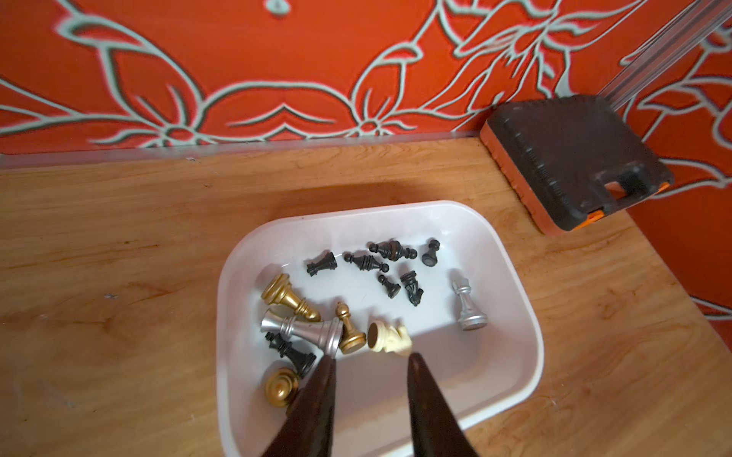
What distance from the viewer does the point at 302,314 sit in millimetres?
228

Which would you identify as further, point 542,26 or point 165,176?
point 542,26

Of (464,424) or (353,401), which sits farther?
(353,401)

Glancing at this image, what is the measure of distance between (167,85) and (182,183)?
0.290 ft

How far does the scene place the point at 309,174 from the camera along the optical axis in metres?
0.310

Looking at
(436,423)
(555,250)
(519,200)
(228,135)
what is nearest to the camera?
(436,423)

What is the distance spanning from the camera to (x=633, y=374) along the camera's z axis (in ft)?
0.965

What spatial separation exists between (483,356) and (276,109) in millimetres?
341

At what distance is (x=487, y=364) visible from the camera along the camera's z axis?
249 mm

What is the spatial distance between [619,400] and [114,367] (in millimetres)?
475

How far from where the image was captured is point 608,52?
0.405m

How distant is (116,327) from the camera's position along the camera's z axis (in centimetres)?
20.3

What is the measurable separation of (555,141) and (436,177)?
180 millimetres

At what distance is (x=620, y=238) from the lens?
15.49 inches

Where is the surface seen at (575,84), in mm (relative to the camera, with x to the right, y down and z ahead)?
(356, -221, 444)

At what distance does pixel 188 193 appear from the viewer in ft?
0.869

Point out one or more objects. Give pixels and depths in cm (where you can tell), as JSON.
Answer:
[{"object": "gold pawn", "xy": [347, 328], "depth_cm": 22.4}, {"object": "black case", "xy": [574, 158], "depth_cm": 36.0}, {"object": "cream knight", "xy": [389, 336], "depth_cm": 23.1}, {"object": "storage box", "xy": [435, 368]}]

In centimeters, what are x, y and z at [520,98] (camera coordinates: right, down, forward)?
(25.1, -19.1, 43.0)
